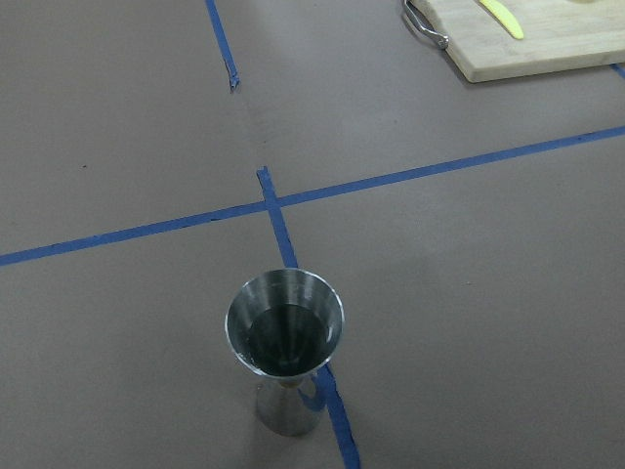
Looking at this photo, what's the depth of the point at x=217, y=48?
a) 900 millimetres
b) 487 millimetres
b)

Guess how far the point at x=527, y=367 is from the lens.
a) 471 millimetres
b) 758 millimetres
c) 292 millimetres
d) 1220 millimetres
c)

how far away is the point at x=352, y=86 from the camera in this shot
a) 455 millimetres
b) 257 millimetres
c) 146 millimetres
d) 82 millimetres
a)

I'm trying to tell which is farther from the camera, the point at x=114, y=230 or the point at x=204, y=359.
a) the point at x=114, y=230
b) the point at x=204, y=359
a)

The point at x=99, y=246 is how far from the camera?
a) 179 millimetres
b) 338 millimetres
b)

